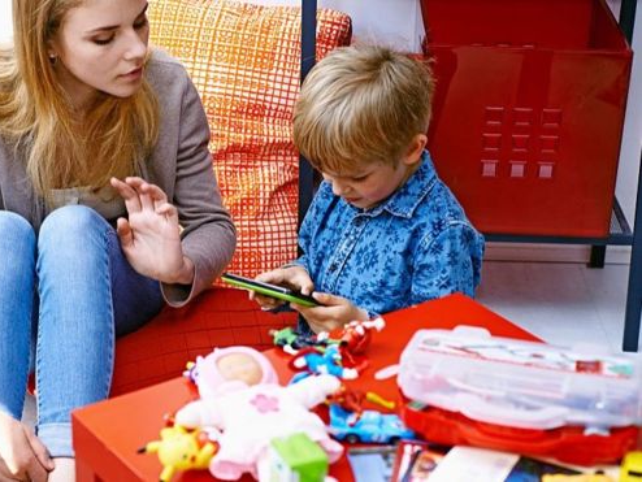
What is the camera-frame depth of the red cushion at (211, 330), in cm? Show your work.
Edges: (113, 372), (294, 315)
Real size across the line of sight ≈ 25.4 cm
Size in the image = √((294 − 113)² + (372 − 315)²) = 190 px
Focal length ≈ 1710 px
Distance from the camera = focal length × real size ÷ size in the image = 1710 × 25.4 ÷ 190 = 228.6 cm
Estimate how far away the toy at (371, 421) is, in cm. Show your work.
Edges: (329, 420), (416, 436)
Real size across the line of sight ≈ 8.4 cm
Size in the image = √((416 − 329)² + (436 − 420)²) = 88 px
Distance from the camera = focal length × real size ÷ size in the image = 1710 × 8.4 ÷ 88 = 163.2 cm
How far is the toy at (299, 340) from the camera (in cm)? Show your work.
Edges: (269, 333), (316, 349)
Real size across the line of sight ≈ 5.2 cm
Size in the image = √((316 − 269)² + (349 − 333)²) = 50 px
Distance from the camera = focal length × real size ÷ size in the image = 1710 × 5.2 ÷ 50 = 177.8 cm
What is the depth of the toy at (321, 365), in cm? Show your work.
Edges: (294, 368), (356, 368)
Real size across the line of sight ≈ 6.2 cm
Size in the image = 356 − 294 = 62 px
Distance from the camera = focal length × real size ÷ size in the image = 1710 × 6.2 ÷ 62 = 171.0 cm
